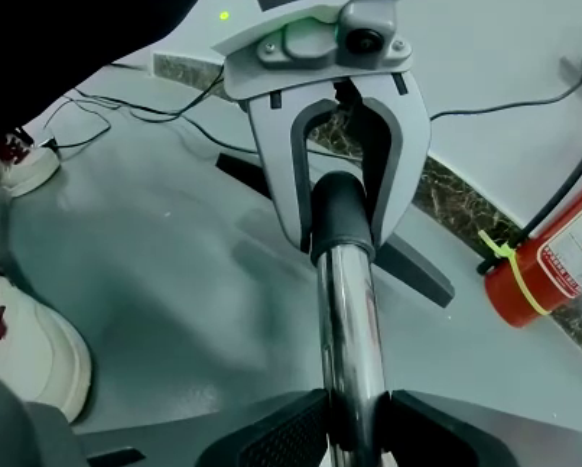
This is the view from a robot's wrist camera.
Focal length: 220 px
**distance camera the wand at (347, 331)
No need to be exact.**
4 inches

**Find the distance between the surface at (400, 155) and the camera. No need to be exact.**
5 inches

**How far is it from the surface at (517, 208) over to the wand at (347, 331)? No need to be exact.**
17 inches

**is the surface at (517, 208) more distant from the lens than the surface at (526, 161)
Yes or no?**
yes

**Compute the depth of the surface at (374, 107) in camera coordinates. No need to be exact.**
5 inches

**Which one is more in the foreground, the surface at (410, 347) or the surface at (211, 178)?**
the surface at (410, 347)

**camera to the surface at (474, 149) distance pls
No need to be exact.**
12 inches

